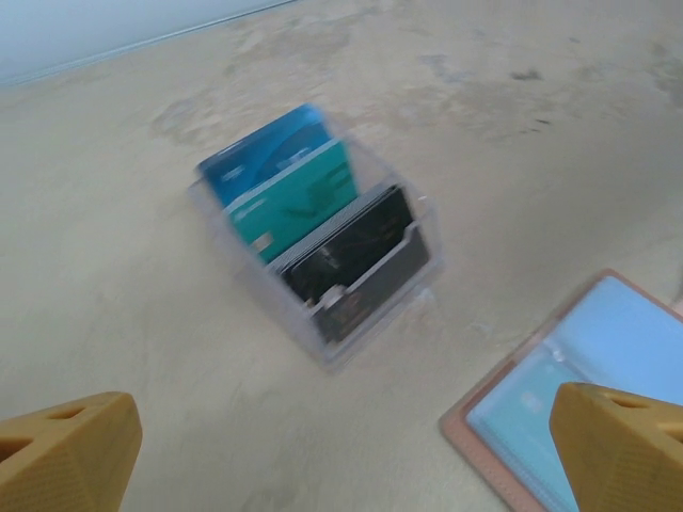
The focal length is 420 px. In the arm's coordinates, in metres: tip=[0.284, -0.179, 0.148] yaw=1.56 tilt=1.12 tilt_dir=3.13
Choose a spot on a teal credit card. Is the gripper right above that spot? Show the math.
Teal credit card: at (279, 212)
Where the gripper would land: (339, 496)
Gap right in the image ~ -0.034 m
Gap up in the image ~ 0.133 m
Image right, in the arm's axes = (cos(yaw), sin(yaw)) = (cos(1.56), sin(1.56)) = (0.011, 1.000)
Image up, in the arm's axes = (-sin(yaw), cos(yaw)) = (-1.000, 0.011)
Move = gap right * image right + gap up * image up = -0.034 * (0.011, 1.000) + 0.133 * (-1.000, 0.011) = (-0.133, -0.033) m
Target = tip + move = (0.284, -0.179) + (-0.133, -0.033) = (0.151, -0.212) m
Distance to move = sqrt((-0.133)**2 + (-0.033)**2) = 0.137 m
Lined up (within 0.02 m)? 0.137 >= 0.02, so no
